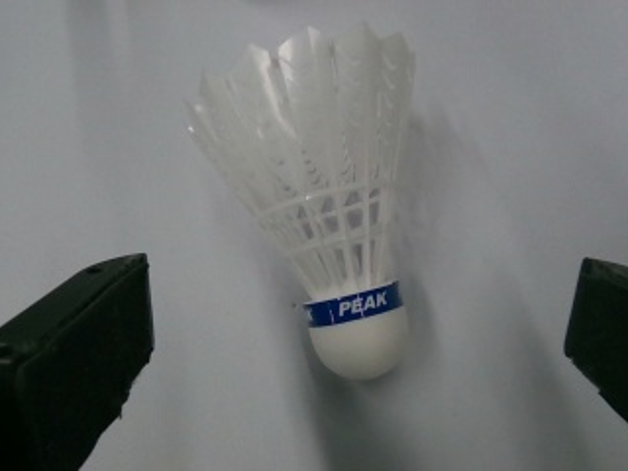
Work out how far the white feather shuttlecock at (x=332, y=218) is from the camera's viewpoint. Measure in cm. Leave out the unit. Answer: 11.4
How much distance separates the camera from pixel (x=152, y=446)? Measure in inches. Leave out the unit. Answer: 5.2
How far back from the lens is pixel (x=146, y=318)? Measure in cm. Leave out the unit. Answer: 8.5
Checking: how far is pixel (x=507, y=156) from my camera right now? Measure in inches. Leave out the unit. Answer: 5.3
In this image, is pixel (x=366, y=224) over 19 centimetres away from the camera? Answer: Nope.
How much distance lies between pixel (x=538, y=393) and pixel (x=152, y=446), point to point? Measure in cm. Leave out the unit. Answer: 11.4
